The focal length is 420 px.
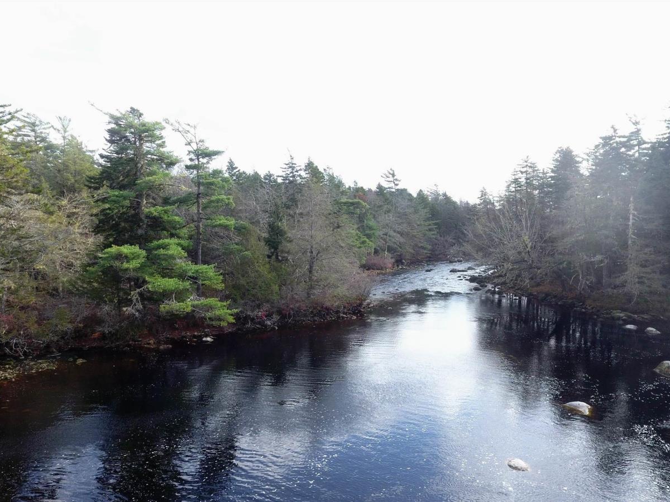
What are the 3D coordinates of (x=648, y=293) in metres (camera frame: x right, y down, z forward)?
(24.01, 3.28, 33.64)

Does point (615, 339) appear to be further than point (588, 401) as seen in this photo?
Yes

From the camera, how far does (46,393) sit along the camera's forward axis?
16707 mm

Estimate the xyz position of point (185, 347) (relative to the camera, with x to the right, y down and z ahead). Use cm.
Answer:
(-871, 560, 2427)

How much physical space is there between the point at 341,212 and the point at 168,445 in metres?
35.1

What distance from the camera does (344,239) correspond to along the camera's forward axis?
34.4 metres

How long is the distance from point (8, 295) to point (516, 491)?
80.3 ft

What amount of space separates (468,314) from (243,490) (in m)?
26.4

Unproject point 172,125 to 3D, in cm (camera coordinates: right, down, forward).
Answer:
(-918, -704, 2345)

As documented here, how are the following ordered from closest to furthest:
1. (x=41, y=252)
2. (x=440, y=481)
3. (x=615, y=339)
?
1. (x=440, y=481)
2. (x=41, y=252)
3. (x=615, y=339)

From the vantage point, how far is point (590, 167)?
37.3 metres

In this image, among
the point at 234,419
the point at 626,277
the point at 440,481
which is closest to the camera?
the point at 440,481

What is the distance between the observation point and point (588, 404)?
17074 mm

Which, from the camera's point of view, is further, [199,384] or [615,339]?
[615,339]

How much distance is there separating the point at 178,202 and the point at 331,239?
11.5 m

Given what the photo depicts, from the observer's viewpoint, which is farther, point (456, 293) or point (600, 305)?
point (456, 293)

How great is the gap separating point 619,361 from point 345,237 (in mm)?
19568

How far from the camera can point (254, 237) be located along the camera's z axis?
29.7 m

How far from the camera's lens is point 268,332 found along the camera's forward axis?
92.4ft

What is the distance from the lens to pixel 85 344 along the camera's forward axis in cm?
2299

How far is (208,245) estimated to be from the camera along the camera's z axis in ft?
92.9

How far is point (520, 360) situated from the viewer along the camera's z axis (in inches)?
905

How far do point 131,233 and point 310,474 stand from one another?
17.6 m
